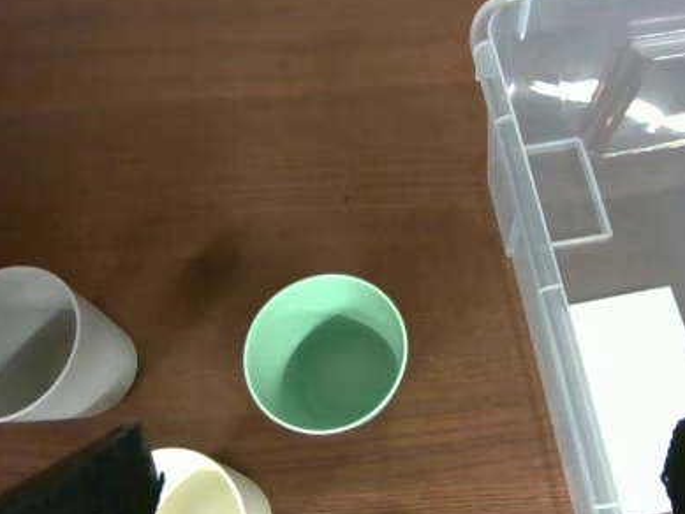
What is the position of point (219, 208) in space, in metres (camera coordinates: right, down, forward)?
(-0.084, -0.034, 0.413)

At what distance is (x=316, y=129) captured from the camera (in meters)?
0.425

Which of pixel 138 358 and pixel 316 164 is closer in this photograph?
pixel 138 358

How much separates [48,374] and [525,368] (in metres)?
0.294

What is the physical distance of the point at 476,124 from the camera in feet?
1.334

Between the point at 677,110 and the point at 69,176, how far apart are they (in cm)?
42.6

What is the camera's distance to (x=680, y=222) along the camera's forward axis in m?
0.352

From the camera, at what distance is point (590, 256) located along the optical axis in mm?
354

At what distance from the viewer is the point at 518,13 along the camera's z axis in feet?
0.877

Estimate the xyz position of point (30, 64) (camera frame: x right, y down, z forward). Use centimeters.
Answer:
(-24.6, -15.4, 48.7)

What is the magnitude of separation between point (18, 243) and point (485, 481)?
35.0cm

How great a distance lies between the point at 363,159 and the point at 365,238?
0.062 meters

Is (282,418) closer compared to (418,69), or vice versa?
(282,418)

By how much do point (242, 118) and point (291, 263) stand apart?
0.409 ft

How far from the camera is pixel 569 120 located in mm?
352

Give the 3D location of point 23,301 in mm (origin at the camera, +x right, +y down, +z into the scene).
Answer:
(-174, 25, 339)

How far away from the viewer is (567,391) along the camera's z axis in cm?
19.6

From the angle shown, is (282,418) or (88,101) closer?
(282,418)

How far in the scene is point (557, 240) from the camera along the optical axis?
362 millimetres

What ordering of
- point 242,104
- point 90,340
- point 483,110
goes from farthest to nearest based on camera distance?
point 242,104, point 483,110, point 90,340

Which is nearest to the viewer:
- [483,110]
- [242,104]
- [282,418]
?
[282,418]

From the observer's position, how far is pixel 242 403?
0.360 metres

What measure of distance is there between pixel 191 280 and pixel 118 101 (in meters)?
0.166
